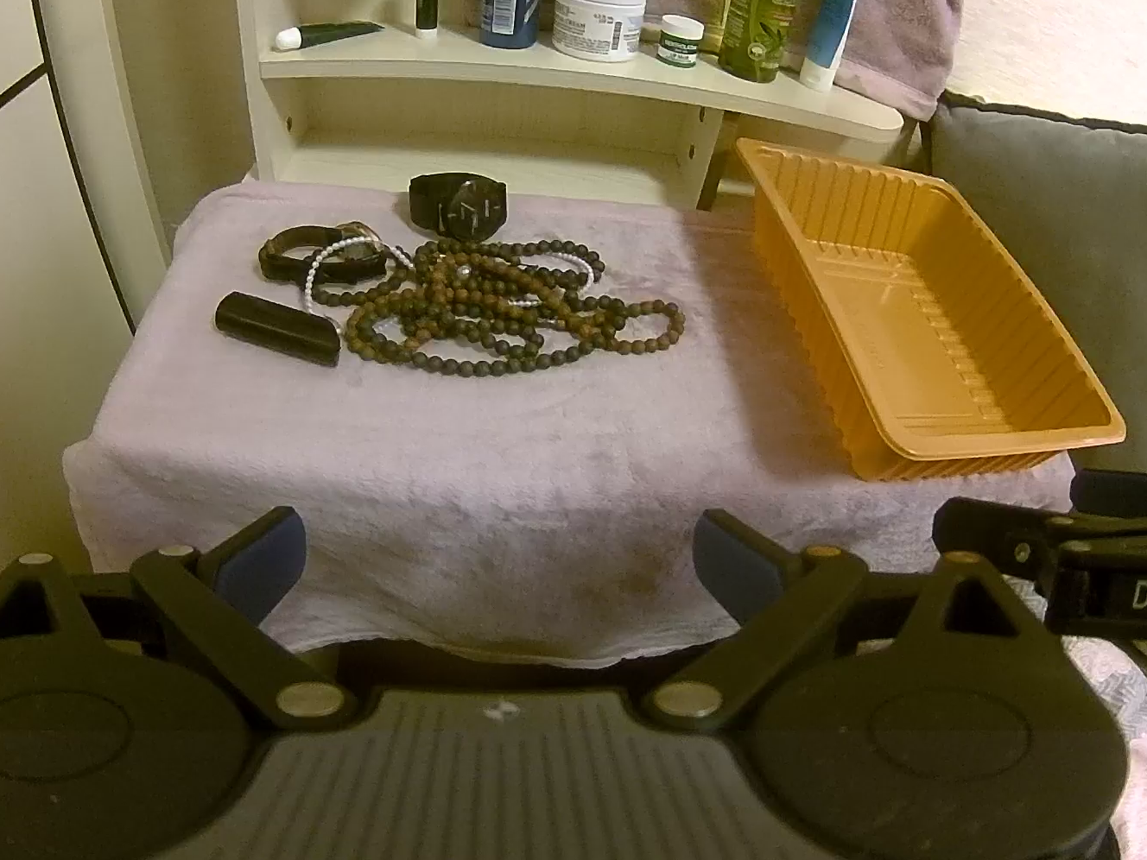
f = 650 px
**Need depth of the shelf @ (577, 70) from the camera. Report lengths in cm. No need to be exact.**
About 39 centimeters from the camera.

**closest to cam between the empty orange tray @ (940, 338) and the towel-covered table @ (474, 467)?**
the towel-covered table

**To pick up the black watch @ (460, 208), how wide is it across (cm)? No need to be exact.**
It's about 6 centimeters across.

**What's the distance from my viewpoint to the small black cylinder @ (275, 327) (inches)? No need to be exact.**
Maybe 12 inches.

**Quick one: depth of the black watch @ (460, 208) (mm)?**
383 millimeters or so.

